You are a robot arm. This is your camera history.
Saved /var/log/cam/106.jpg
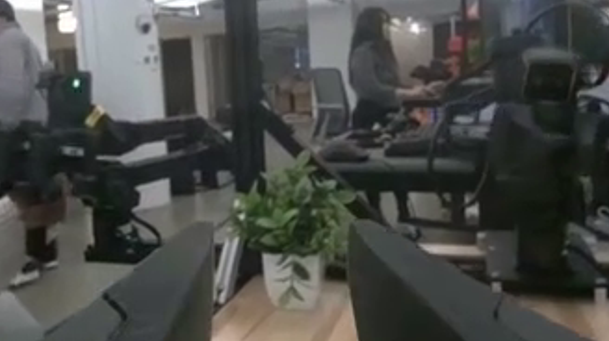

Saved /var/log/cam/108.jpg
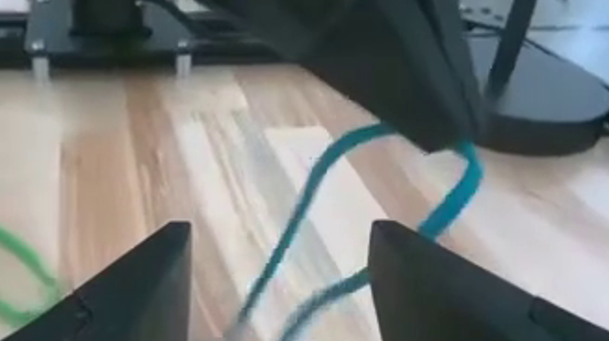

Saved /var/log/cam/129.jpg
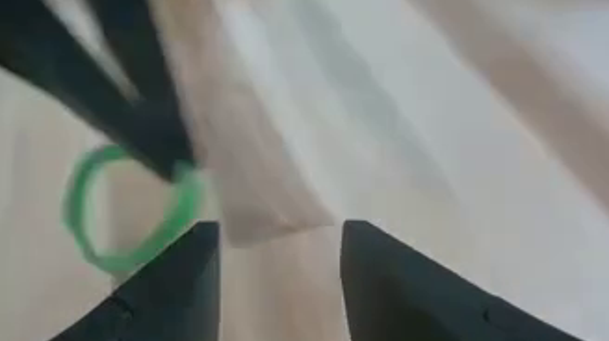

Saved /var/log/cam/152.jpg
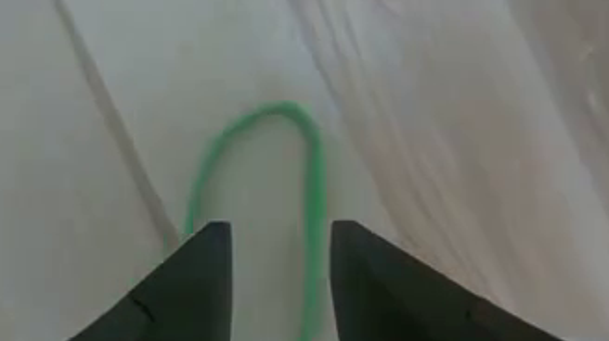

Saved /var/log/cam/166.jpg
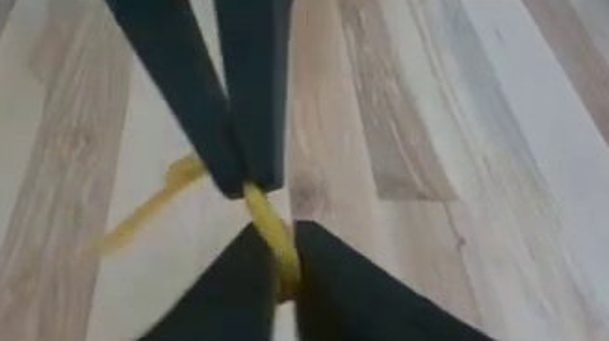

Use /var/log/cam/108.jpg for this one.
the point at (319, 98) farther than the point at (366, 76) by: 32.9 cm.
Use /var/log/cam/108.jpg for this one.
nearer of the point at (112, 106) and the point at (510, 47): The point at (112, 106).
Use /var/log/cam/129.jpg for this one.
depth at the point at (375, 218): 23.2 cm.
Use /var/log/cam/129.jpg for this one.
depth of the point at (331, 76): 29.7 cm.
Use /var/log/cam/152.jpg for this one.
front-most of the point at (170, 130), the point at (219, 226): The point at (219, 226).
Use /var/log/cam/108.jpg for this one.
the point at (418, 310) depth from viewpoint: 9.0 cm.
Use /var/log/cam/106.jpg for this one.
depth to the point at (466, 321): 7.4 cm.
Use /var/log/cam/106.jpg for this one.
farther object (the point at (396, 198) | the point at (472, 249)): The point at (396, 198).
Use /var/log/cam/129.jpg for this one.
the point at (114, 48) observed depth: 13.7 cm.
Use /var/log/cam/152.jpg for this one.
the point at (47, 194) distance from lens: 12.7 cm.
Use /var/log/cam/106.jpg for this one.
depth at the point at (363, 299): 10.0 cm.
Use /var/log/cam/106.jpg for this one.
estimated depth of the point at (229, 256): 76.9 cm.
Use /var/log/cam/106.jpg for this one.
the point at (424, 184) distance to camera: 127.8 cm.
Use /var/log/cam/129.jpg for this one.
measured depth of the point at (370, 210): 23.5 cm.
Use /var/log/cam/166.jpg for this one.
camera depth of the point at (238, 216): 28.9 cm.
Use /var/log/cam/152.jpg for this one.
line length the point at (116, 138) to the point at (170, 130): 1.2 cm.
